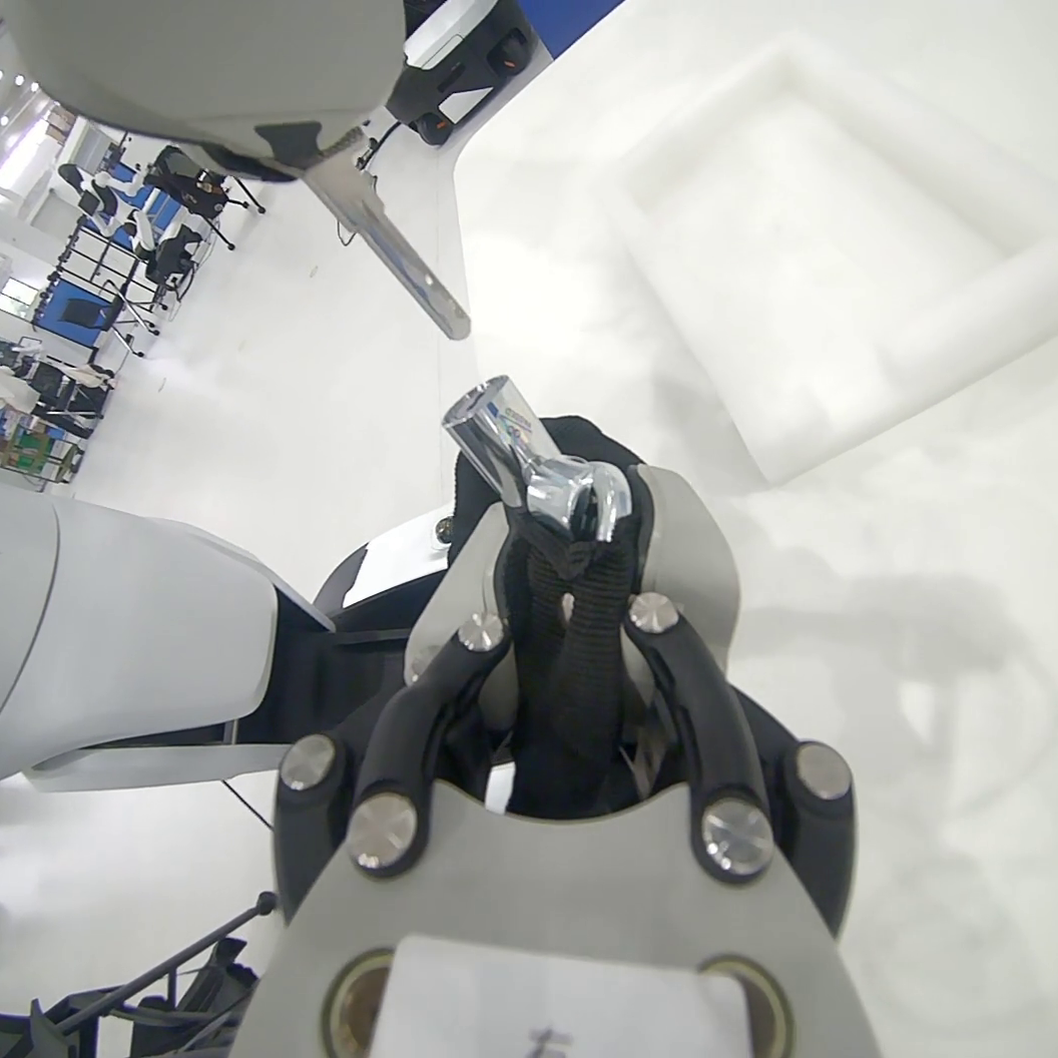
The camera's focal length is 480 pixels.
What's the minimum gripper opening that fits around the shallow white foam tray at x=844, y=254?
170 mm
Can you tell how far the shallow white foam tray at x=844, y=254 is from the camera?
256 mm
